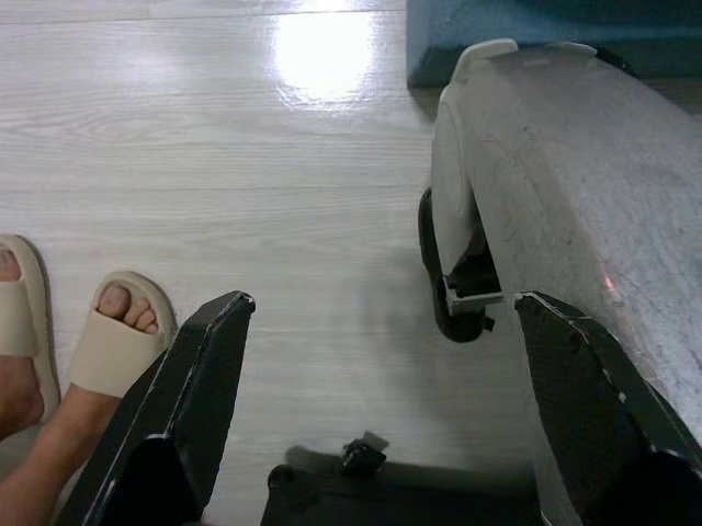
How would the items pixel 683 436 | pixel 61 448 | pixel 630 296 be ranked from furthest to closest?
pixel 61 448, pixel 630 296, pixel 683 436

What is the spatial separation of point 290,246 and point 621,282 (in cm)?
47.7

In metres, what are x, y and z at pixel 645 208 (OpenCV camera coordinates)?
(0.071, -0.013, 0.109)

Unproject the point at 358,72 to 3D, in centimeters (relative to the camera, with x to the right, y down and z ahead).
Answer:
(0.4, -21.7, 51.3)

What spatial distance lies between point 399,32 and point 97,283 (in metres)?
0.48

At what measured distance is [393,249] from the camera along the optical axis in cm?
55.0

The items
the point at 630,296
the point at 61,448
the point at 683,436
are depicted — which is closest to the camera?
the point at 683,436

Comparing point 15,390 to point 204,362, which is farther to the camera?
point 15,390

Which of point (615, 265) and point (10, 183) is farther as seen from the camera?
point (10, 183)

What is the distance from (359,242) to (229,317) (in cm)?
46.2

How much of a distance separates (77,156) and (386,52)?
1.296ft

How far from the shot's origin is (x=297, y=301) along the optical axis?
1.867 ft

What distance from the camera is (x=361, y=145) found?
0.53m

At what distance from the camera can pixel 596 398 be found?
0.07 metres

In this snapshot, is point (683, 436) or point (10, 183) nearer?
point (683, 436)

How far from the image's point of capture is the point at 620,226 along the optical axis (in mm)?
107

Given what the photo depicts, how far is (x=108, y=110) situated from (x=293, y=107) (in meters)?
0.23

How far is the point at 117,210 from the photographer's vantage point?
0.56 m

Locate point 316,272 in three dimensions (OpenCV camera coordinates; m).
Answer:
(-0.048, 0.014, 0.560)

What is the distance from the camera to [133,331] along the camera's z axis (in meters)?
0.55

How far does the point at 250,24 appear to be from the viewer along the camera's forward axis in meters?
0.51

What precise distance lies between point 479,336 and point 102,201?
50.5cm

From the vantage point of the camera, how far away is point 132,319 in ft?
1.83
